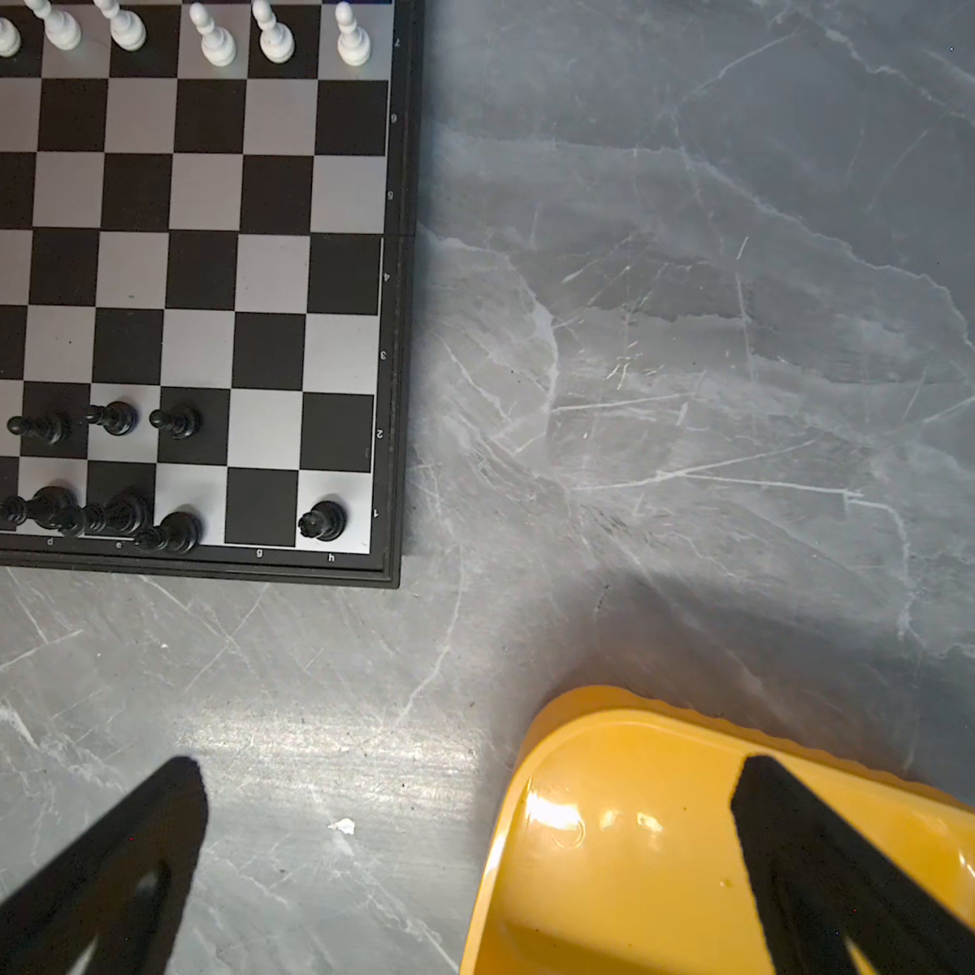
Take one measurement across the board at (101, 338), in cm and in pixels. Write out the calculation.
Physical size ~ 24.6 cm
Endpoints: (92, 568), (114, 45)
Size in pixels = sqrt((114 - 92)**2 + (568 - 45)**2) = 523 px
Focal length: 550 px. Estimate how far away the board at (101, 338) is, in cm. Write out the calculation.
Distance from the camera = focal length * physical size / size in pixels = 550 * 24.6 / 523 = 25.9 cm
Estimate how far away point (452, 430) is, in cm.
28.1
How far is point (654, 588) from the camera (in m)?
0.273
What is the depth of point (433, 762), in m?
0.278
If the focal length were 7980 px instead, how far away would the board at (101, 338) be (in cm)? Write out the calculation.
Distance from the camera = focal length * physical size / size in pixels = 7980 * 24.6 / 523 = 375.3 cm
